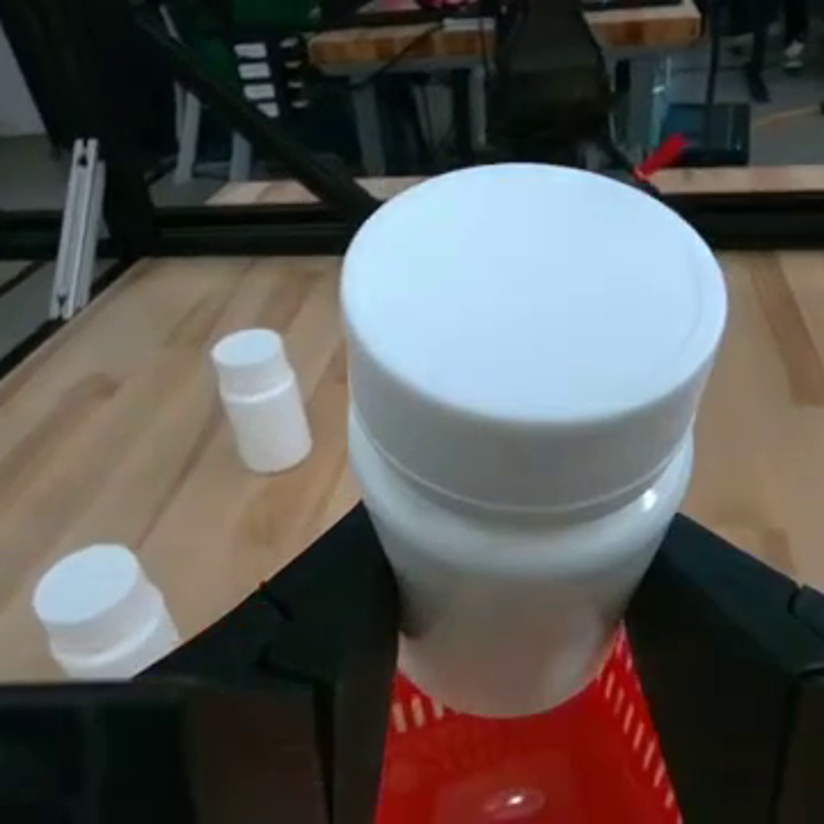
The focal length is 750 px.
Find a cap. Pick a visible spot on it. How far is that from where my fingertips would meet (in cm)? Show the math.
Where the fingertips would meet: pixel (525, 536), depth ~ 10.9 cm
Cap: pixel (527, 310), depth ~ 6.4 cm
Forward = object depth - fingertip depth = 6.4 - 10.9 = -4.5 cm
Right of the fingertips ~ -0.4 cm
Down from the fingertips ~ -2.7 cm
Straight-line distance = sqrt(forward**2 + right**2 + down**2) = sqrt((-4.5)**2 + (-0.4)**2 + (-2.7)**2) = 5.3 cm
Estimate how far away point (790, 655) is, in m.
0.063
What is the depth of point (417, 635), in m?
0.092
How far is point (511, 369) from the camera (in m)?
0.060
